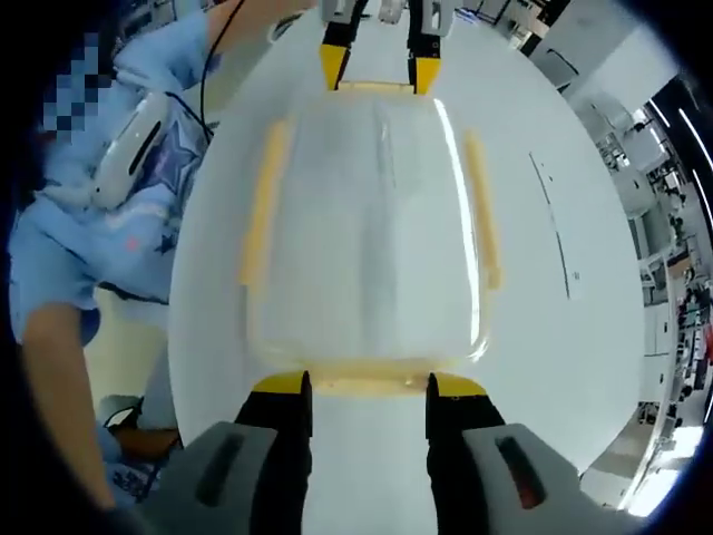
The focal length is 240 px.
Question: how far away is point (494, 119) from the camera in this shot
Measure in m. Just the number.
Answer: 0.360

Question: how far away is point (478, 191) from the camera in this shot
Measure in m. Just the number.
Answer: 0.297

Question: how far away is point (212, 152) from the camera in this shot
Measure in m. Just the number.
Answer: 0.245

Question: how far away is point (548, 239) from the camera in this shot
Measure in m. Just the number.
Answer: 0.308

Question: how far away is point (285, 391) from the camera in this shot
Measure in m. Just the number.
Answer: 0.082

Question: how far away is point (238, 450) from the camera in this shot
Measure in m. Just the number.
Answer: 0.044

